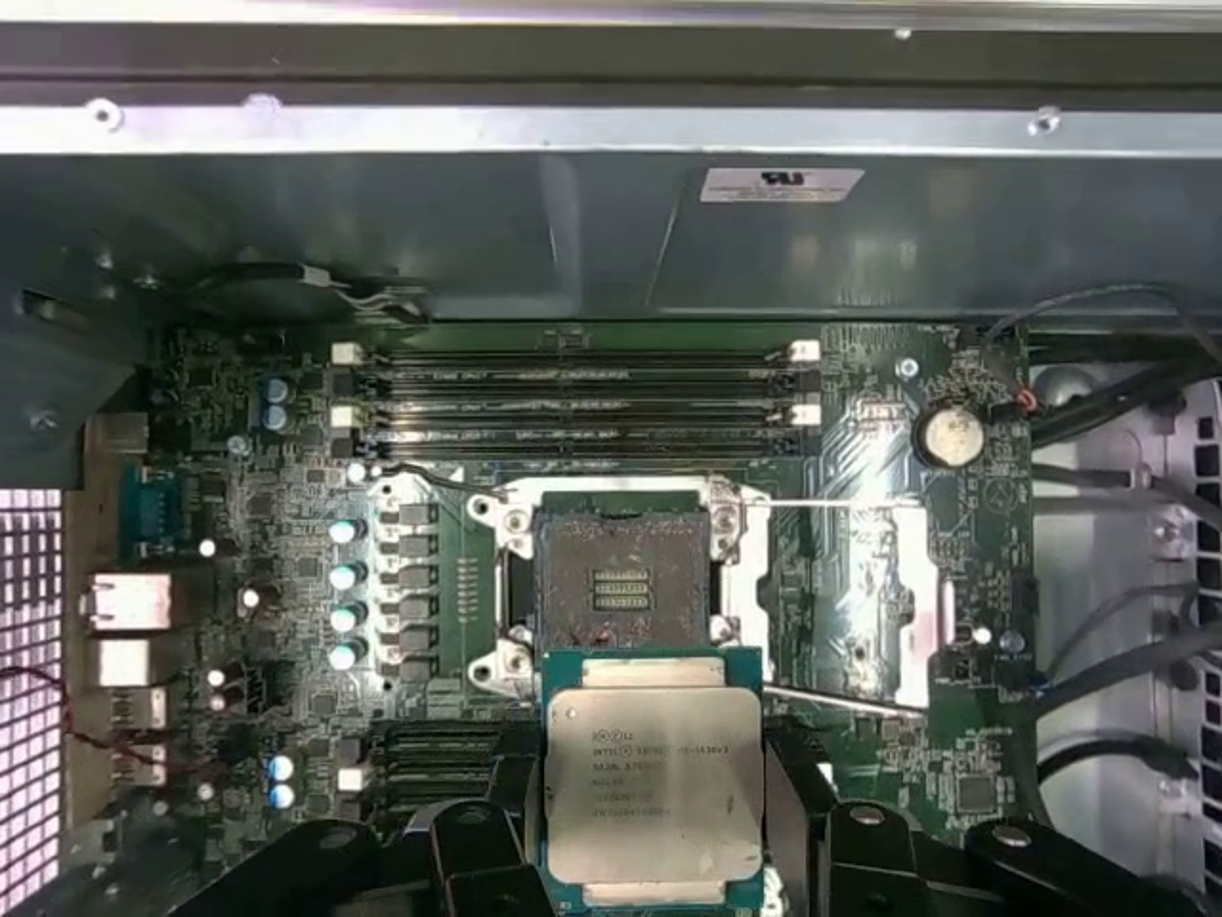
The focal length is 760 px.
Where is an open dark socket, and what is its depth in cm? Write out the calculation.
Location: (615, 591)
Edges: (537, 580), (709, 580)
Span in pixels = 709 - 537 = 172 px
Physical span: about 5.8 cm
Distance from the camera = focal length * physical span / span in pixels = 760 * 5.8 / 172 = 25.6 cm
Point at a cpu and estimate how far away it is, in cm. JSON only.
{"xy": [655, 782], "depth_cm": 14.9}
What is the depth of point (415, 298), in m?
0.236
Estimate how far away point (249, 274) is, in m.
0.203
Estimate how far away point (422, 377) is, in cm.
25.7
